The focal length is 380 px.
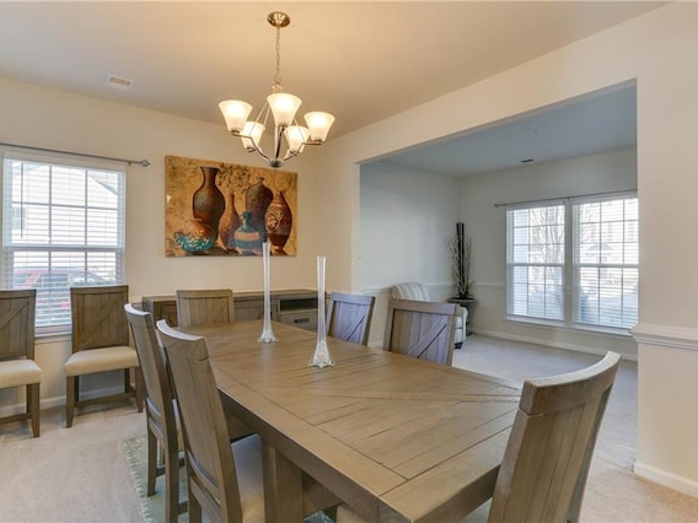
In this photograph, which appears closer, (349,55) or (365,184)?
(349,55)

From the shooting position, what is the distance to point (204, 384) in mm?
1090

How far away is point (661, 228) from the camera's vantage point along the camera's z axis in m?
2.20

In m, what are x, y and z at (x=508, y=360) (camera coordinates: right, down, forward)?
(1.96, 1.22, 4.77)

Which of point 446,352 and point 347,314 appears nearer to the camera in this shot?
point 446,352

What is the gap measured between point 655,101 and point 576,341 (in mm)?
3965

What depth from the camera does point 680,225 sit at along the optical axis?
7.02 ft

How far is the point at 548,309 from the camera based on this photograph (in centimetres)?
568

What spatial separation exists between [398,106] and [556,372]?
332cm

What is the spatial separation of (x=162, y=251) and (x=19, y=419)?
1.72 metres

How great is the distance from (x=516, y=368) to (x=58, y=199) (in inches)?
192

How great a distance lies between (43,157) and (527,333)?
20.5 feet

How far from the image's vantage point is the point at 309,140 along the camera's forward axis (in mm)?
2436

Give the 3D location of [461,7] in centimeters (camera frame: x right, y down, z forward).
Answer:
(64, -144, 219)

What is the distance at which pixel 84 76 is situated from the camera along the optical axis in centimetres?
297

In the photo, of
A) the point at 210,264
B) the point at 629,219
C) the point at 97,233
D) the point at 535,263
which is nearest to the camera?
the point at 97,233

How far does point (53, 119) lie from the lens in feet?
10.6

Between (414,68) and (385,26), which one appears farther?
(414,68)

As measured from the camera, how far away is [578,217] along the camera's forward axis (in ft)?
17.7

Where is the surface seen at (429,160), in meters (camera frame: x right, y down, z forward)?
(1.15, -1.45, 5.49)

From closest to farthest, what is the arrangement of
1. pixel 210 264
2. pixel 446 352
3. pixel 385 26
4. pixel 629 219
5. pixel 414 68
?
pixel 446 352 < pixel 385 26 < pixel 414 68 < pixel 210 264 < pixel 629 219

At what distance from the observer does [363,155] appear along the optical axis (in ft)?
13.7

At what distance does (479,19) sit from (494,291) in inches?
187
